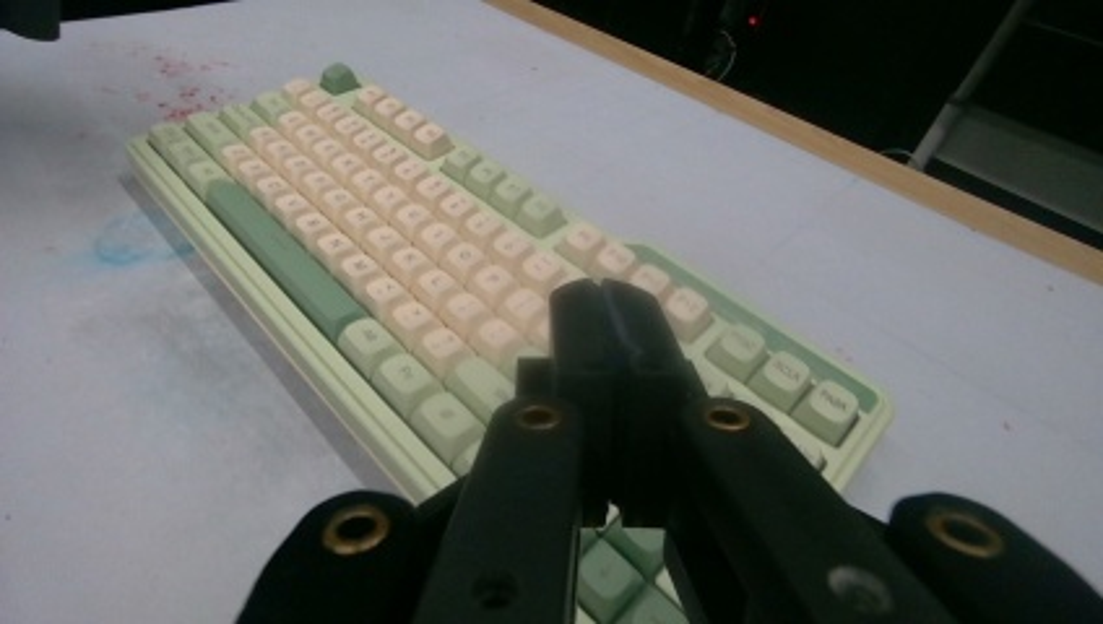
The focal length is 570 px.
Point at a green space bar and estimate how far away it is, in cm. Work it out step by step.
Location: (316, 292)
Endpoints: (268, 271), (297, 241)
Apparent size = √((297 - 268)² + (271 - 241)²) = 42 px
True size ≈ 1.8 cm
Distance from the camera = focal length · true size / apparent size = 570 · 1.8 / 42 = 24.4 cm
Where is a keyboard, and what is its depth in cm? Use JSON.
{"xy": [391, 253], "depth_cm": 25.0}
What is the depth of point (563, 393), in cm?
8.1
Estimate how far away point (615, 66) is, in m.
0.50
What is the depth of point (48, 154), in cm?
31.8
